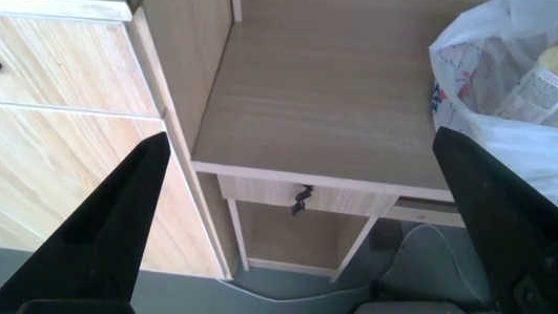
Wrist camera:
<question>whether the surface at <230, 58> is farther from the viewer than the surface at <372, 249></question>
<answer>No.</answer>
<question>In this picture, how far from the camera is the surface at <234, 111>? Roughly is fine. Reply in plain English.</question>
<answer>It's about 0.55 m away.</answer>
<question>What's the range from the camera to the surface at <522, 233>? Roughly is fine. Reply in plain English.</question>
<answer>0.09 m or so.</answer>
